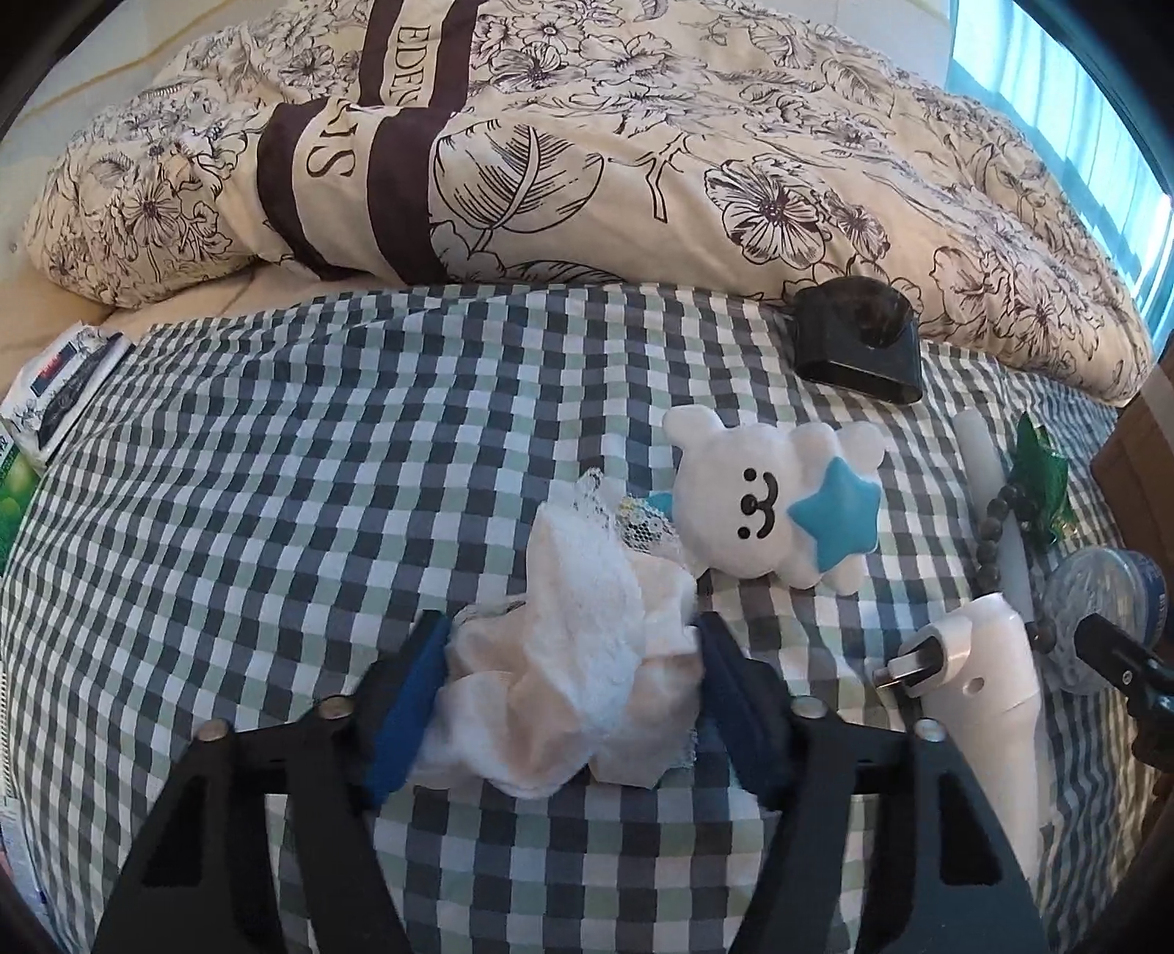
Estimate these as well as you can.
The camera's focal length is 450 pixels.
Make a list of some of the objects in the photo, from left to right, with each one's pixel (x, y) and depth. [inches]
white bear toy: [800, 503]; 4.2 in
black plastic object: [858, 334]; 6.9 in

